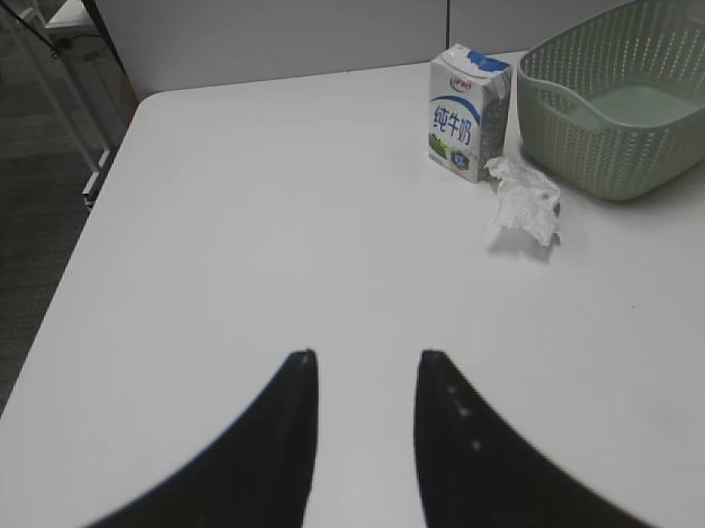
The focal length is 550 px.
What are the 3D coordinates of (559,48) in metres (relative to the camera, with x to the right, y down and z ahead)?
(0.203, -0.212, 0.541)

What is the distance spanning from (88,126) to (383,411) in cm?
174.8

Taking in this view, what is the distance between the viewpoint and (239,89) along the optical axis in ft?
2.252

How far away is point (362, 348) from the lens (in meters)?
0.419

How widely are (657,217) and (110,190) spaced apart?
52.2cm

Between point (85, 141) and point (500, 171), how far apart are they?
1605mm

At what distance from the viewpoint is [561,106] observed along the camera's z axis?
465 mm

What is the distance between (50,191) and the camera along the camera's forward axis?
5.567ft

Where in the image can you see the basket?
[623, 117]

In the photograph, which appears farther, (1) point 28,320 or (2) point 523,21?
(1) point 28,320

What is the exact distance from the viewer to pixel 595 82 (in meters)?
0.583

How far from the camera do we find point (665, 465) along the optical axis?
345 millimetres

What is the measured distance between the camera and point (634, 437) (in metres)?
0.358

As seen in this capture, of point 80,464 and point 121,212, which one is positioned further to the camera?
point 121,212

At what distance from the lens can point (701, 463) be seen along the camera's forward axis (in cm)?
34.3

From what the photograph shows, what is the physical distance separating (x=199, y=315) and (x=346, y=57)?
389 millimetres

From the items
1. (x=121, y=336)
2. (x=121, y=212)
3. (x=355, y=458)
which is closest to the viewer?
(x=355, y=458)

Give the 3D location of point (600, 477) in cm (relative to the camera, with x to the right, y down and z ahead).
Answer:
(15.0, 12.9, 34.3)
